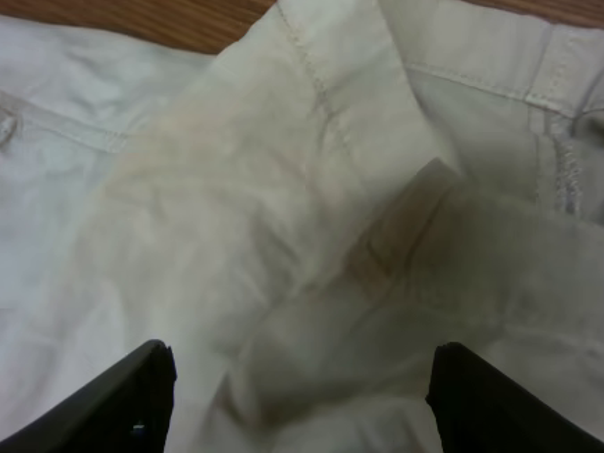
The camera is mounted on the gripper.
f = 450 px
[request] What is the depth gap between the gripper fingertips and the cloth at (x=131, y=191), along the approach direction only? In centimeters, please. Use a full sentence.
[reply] Measured along the approach axis, the fingertips are short of the cloth at (x=131, y=191) by 8.8 cm.
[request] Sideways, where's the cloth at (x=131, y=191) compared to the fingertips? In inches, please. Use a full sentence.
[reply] The arm's lateral step to align the jaws with the cloth at (x=131, y=191) is 2.6 in to the left.
